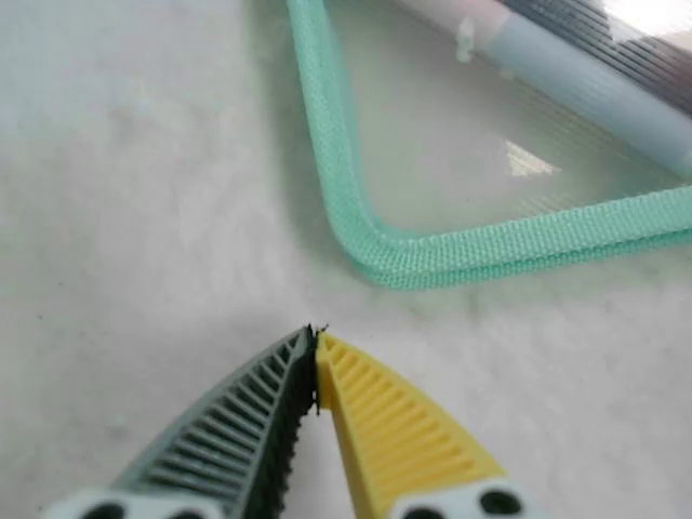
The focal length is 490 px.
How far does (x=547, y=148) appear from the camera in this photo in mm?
145

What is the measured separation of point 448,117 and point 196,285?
93 mm

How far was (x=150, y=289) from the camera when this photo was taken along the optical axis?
15.0 cm

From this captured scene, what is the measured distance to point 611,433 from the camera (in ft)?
0.429

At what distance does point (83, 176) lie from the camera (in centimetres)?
15.9

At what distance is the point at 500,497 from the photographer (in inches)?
2.92

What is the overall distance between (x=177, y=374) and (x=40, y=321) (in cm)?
4.8

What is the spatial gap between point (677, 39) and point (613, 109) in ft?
0.091

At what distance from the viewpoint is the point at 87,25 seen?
0.167 m

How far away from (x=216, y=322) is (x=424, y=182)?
75 millimetres

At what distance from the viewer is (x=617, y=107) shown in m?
0.133

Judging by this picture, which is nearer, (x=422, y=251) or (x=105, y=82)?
(x=422, y=251)

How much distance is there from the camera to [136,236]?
15.3 centimetres

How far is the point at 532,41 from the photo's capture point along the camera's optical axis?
0.132 metres

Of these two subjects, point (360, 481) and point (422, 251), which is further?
point (422, 251)

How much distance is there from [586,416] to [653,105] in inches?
3.30

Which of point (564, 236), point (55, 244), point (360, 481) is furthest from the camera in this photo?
point (55, 244)

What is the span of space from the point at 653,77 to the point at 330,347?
112mm

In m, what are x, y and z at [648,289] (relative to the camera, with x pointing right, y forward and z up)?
(0.084, 0.136, -0.007)

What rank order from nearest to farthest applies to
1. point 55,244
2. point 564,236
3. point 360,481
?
point 360,481
point 564,236
point 55,244

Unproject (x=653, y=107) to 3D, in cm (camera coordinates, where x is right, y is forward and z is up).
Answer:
(8.0, 12.7, 4.0)

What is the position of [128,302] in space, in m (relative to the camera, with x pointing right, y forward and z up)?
(-0.067, 0.150, -0.012)

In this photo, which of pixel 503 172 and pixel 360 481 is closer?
pixel 360 481
